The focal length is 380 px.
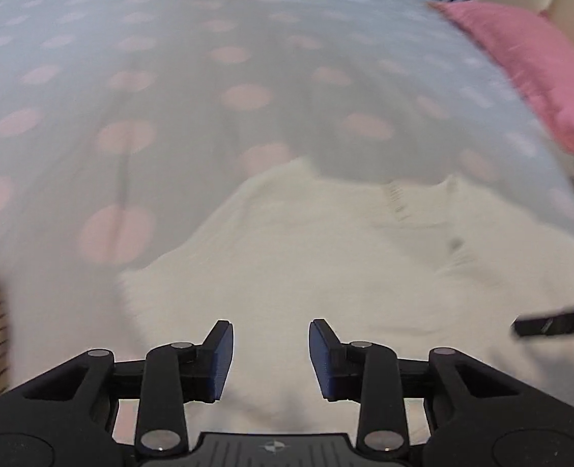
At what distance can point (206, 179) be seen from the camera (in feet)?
1.28

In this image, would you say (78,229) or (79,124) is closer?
(78,229)

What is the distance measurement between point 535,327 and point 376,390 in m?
0.25

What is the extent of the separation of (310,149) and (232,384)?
11.66 inches

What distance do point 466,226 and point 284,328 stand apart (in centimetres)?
26.4

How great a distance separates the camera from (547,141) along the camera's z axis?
25.98 inches

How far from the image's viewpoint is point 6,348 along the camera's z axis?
0.23 metres

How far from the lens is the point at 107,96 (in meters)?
0.47

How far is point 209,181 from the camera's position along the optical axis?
39.0cm

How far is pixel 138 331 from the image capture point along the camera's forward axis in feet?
0.89

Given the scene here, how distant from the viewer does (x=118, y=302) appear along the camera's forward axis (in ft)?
0.93

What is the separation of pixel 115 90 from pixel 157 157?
17.6 cm

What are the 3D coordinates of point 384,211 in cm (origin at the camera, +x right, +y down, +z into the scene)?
(10.7, -2.4, 40.7)

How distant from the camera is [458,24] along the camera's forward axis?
42.66 inches

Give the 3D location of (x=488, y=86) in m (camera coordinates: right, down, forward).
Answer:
(0.484, -0.350, 0.770)

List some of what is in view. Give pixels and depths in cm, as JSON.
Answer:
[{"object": "pink pillow", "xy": [541, 71], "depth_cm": 78.4}]

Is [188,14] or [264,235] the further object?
[188,14]

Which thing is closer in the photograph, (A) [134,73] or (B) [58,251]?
(B) [58,251]
